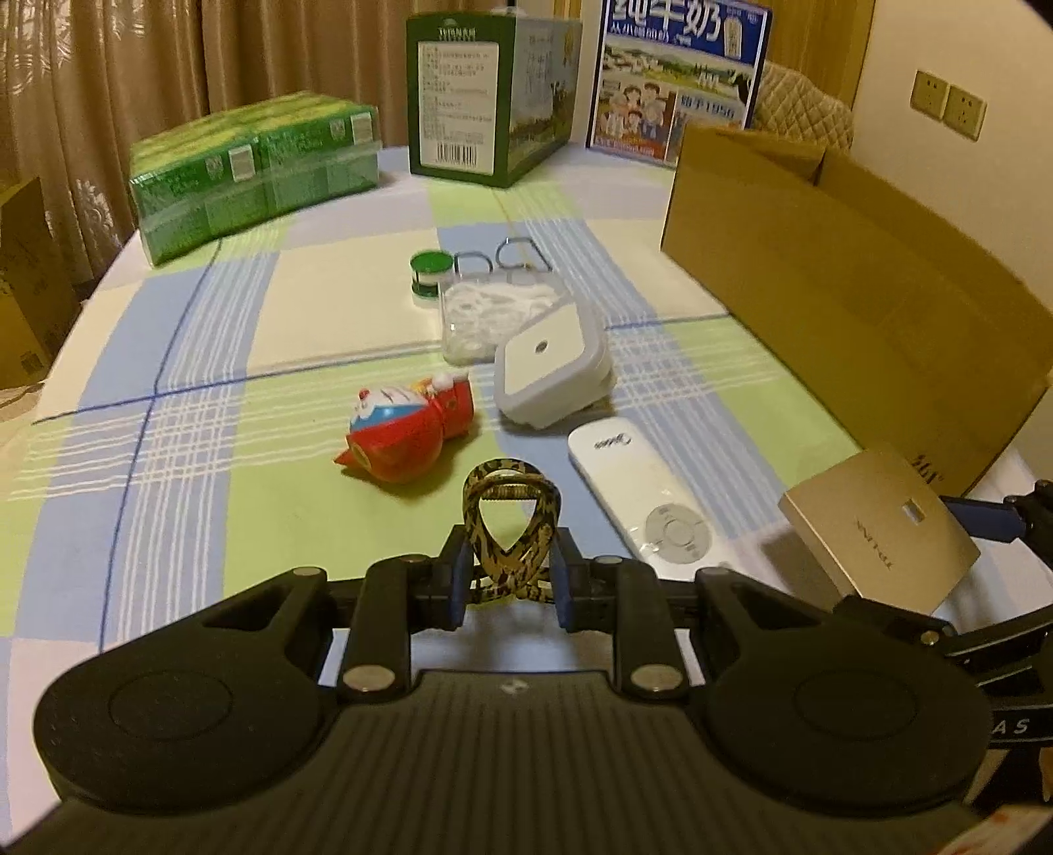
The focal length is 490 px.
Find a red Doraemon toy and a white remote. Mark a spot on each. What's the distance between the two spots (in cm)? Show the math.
Red Doraemon toy: pixel (409, 428), depth ≈ 20.8 cm
White remote: pixel (649, 499), depth ≈ 21.8 cm
Offset across the image ≈ 11.2 cm
Depth offset = 21.8 − 20.8 = 1.0 cm
Straight-line distance = √(offset across the image² + depth offset²) = √(11.2² + 1.0²) = 11.2 cm
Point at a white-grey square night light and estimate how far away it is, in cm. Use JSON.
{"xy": [549, 358], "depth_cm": 24.5}
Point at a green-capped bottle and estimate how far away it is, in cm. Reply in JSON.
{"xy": [432, 269], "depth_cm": 31.7}
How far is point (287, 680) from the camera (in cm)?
5.6
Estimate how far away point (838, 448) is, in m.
0.27
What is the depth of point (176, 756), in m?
0.04
